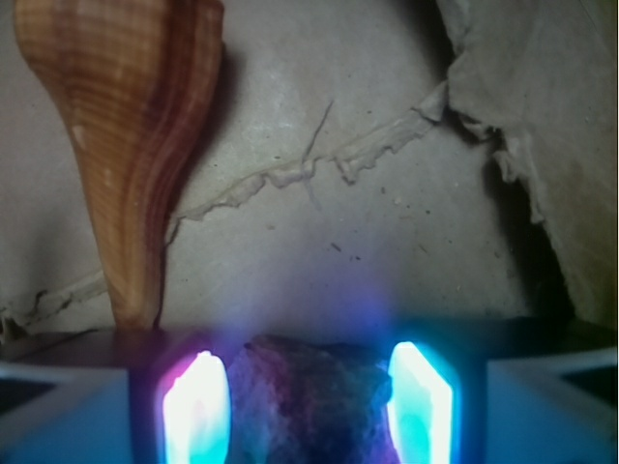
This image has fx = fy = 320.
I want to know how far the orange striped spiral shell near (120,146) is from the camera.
~2.0 in

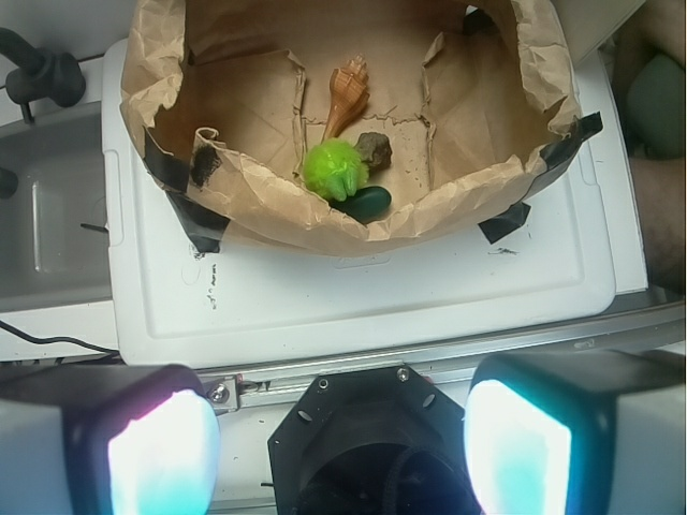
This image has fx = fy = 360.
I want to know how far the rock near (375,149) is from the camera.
~10.6 in

